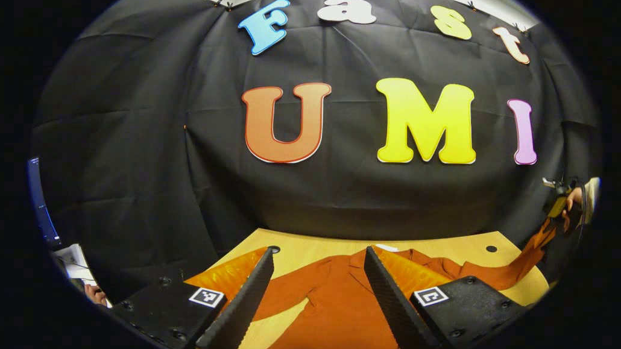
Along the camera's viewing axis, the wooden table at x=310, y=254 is 559 mm out.
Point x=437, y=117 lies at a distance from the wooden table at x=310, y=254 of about 613 mm.
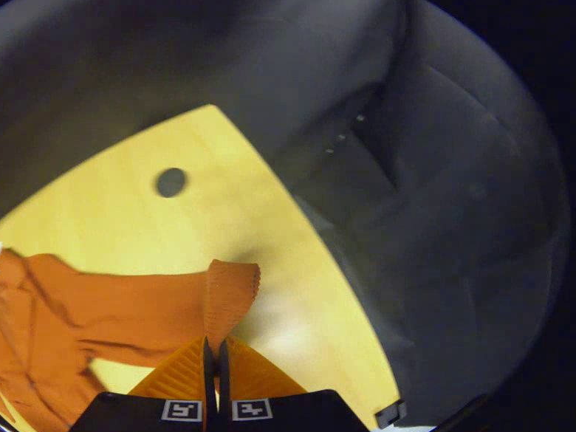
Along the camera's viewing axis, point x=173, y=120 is 368 mm out.
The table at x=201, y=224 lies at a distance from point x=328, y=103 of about 385 mm.
